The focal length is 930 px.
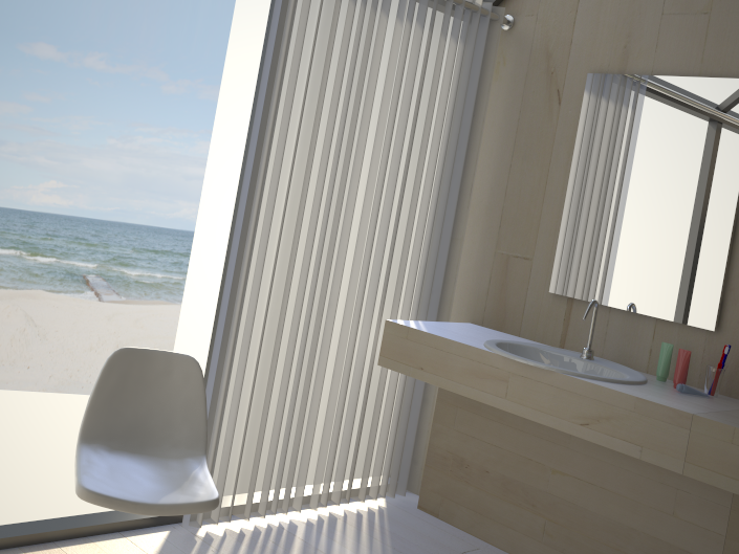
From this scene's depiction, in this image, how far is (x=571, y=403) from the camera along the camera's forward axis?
302 cm

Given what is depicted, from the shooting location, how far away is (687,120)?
3.33m

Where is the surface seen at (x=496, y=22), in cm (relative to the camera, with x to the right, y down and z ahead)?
(53, -106, 383)

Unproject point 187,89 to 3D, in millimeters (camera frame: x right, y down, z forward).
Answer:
(-2677, -2748, 13326)

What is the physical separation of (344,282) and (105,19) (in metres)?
10.5

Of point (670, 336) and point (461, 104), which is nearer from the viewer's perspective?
point (670, 336)

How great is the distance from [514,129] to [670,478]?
1479mm

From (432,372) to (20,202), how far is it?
10.5 metres

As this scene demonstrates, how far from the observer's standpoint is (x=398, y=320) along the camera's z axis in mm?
3599

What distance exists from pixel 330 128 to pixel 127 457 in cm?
132

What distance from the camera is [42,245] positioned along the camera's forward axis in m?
12.8

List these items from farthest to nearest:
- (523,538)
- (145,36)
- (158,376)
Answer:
(145,36) > (523,538) > (158,376)

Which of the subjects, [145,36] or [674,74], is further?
[145,36]

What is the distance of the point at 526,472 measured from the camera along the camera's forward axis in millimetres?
3587

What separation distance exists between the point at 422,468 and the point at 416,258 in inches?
35.8

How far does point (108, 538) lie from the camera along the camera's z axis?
303 cm

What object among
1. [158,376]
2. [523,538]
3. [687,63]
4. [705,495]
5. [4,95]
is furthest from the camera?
[4,95]

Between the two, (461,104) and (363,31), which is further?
(461,104)

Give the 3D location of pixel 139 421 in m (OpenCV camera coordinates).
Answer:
(-0.66, 0.42, 2.70)

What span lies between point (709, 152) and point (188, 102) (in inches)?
433

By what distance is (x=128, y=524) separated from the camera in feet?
10.2

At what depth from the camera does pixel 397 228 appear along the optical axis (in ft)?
11.9

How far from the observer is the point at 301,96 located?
3.15 meters
